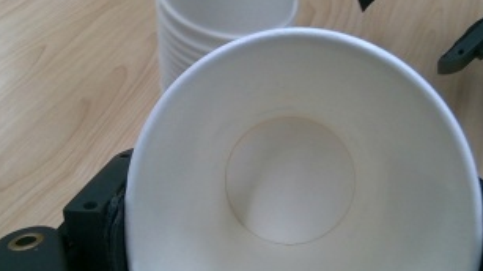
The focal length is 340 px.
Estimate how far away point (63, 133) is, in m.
0.235
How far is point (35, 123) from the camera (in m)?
0.235
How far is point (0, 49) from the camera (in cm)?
26.3
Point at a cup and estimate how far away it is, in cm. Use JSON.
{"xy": [301, 202], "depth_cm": 12.1}
